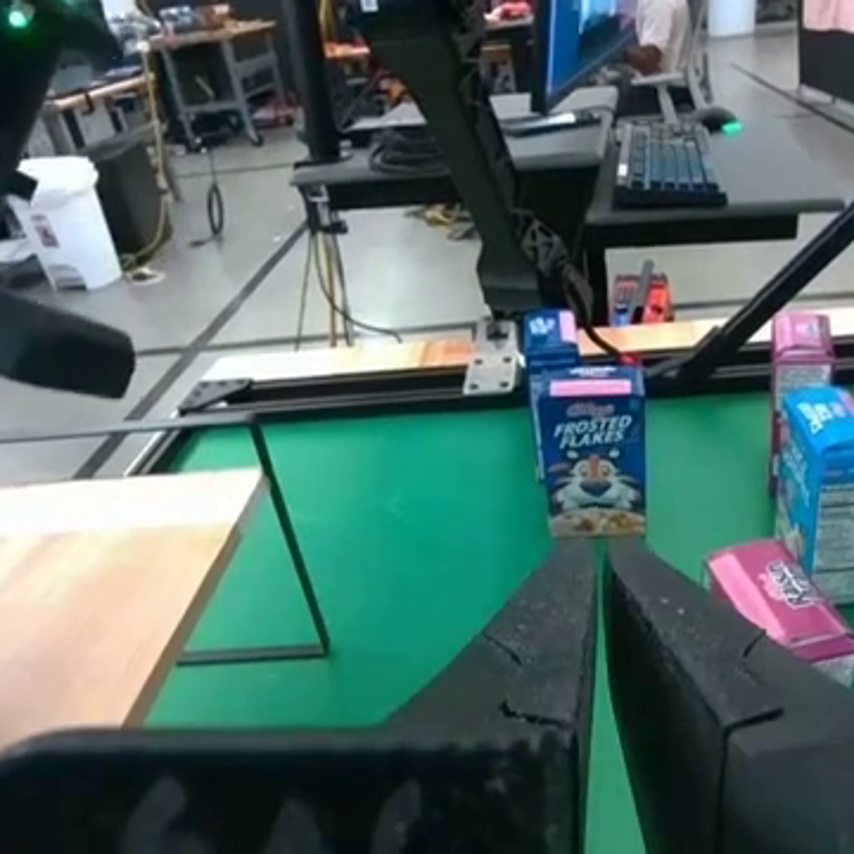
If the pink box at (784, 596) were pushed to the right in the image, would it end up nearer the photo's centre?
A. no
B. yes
A.
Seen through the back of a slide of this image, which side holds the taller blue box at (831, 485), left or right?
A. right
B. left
B.
